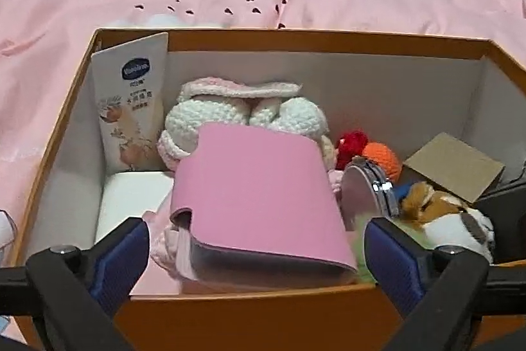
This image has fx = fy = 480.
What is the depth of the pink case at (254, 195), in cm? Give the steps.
Real span ≈ 7.8 cm
Endpoints: (172, 193), (335, 198)
Span in the image = √((335 - 172)² + (198 - 193)²) = 163 px
Distance from the camera = focal length · real span / span in the image = 480 · 7.8 / 163 = 23.0 cm
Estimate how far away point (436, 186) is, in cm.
30.2
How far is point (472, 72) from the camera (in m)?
0.35
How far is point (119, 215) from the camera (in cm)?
27.3
